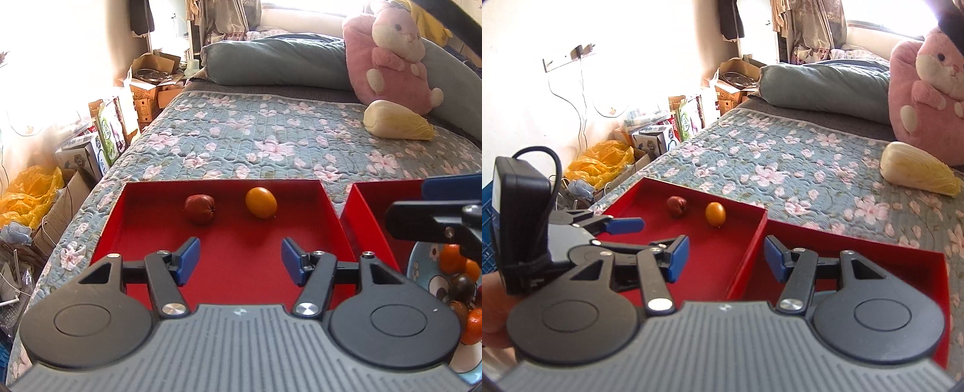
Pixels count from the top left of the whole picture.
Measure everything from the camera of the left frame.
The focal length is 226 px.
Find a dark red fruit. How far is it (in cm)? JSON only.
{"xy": [199, 208], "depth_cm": 23.5}
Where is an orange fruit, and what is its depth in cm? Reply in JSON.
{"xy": [260, 202], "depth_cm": 24.6}
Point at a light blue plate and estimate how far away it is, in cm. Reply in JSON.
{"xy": [419, 265], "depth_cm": 17.8}
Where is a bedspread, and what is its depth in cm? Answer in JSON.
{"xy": [256, 136], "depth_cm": 40.0}
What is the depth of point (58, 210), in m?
0.629
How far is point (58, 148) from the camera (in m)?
0.769
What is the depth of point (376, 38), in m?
0.443
